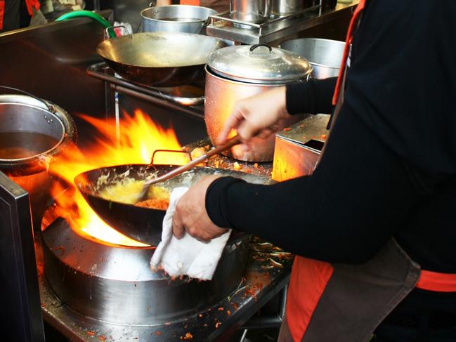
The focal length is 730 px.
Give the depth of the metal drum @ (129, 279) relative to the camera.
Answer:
Approximately 5.4ft
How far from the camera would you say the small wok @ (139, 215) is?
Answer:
Approximately 5.2ft
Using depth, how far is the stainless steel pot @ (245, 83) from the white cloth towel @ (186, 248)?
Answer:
Approximately 2.3ft
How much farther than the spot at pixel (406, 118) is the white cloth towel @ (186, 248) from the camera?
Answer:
Approximately 1.1ft
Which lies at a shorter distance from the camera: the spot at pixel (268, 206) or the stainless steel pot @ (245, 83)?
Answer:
The spot at pixel (268, 206)
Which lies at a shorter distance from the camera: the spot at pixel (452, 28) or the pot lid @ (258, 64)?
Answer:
The spot at pixel (452, 28)
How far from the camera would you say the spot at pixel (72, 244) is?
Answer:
Approximately 5.6ft
